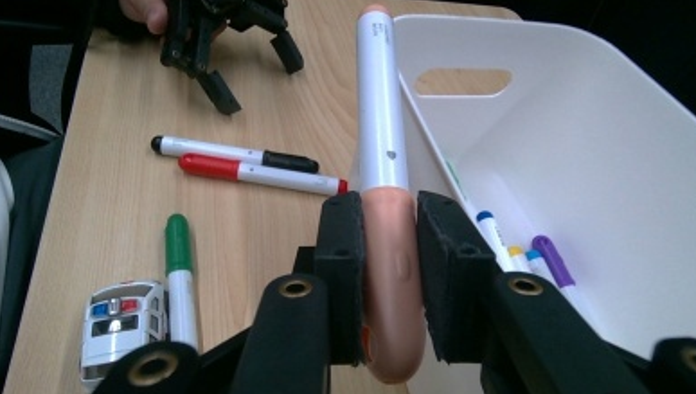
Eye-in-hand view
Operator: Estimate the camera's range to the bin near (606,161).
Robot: 0.28 m
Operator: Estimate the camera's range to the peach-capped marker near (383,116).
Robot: 0.12 m
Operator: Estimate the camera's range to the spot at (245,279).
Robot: 0.27 m
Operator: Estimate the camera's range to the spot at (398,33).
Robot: 0.24 m
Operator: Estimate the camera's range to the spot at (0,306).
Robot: 0.29 m
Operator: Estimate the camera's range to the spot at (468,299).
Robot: 0.07 m
